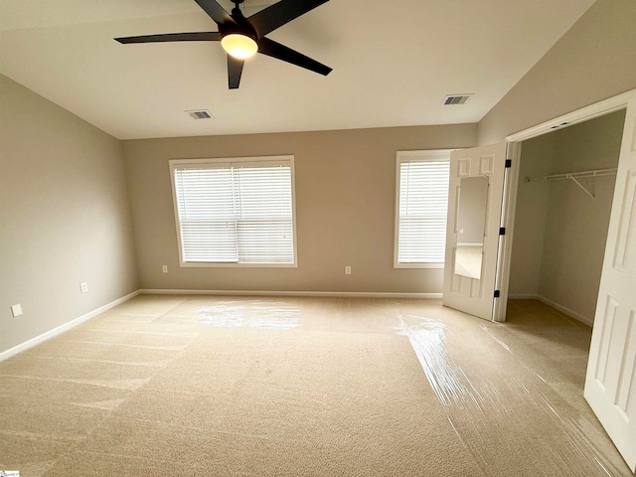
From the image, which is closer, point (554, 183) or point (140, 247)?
point (554, 183)

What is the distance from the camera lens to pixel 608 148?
8.96ft

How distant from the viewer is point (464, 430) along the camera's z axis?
5.28 feet

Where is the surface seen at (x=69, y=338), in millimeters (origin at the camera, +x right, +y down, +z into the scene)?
(-2847, 1142, 2824)

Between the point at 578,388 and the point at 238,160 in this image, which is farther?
the point at 238,160

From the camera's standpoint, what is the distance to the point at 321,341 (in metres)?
2.68

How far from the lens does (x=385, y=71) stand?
245 centimetres

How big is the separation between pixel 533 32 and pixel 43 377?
5097 millimetres

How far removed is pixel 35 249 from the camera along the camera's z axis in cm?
275

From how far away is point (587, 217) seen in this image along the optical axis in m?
2.95

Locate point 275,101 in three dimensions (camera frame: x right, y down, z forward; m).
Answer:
(-0.50, -1.62, 2.93)

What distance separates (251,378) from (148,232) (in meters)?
3.18

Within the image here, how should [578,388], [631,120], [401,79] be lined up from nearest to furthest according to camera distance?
[631,120] < [578,388] < [401,79]

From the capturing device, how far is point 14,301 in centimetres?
257

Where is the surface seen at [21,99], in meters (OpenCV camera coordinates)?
(-3.13, -1.46, 2.61)

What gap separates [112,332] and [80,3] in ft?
10.3

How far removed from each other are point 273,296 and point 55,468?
268cm

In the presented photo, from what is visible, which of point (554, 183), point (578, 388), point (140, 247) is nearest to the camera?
point (578, 388)

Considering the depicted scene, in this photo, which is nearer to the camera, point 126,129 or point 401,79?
point 401,79

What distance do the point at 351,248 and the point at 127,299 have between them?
11.9 ft

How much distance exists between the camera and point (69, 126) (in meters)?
3.08

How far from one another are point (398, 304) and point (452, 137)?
8.01ft

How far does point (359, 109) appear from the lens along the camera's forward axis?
10.0ft
